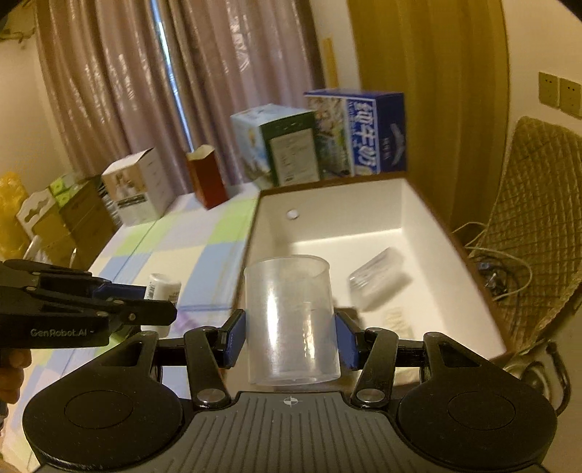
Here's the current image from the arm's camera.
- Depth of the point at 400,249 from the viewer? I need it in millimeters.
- 435 millimeters
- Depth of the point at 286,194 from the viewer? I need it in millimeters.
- 438 millimeters
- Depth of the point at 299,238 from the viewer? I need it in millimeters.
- 491 millimeters
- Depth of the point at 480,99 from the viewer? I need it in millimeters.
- 551 millimeters
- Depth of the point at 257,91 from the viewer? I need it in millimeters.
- 1228 millimeters
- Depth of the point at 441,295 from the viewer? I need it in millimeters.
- 311 millimeters
